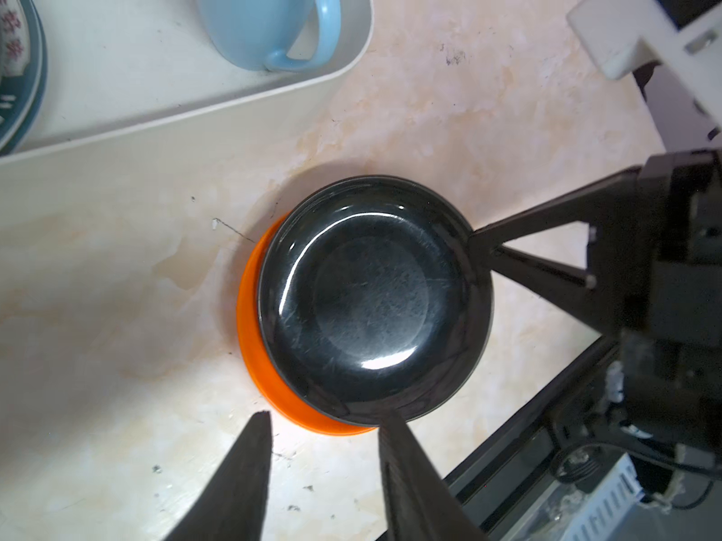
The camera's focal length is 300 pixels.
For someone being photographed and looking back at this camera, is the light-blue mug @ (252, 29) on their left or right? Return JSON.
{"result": "right"}
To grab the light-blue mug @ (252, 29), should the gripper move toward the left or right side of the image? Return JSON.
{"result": "left"}
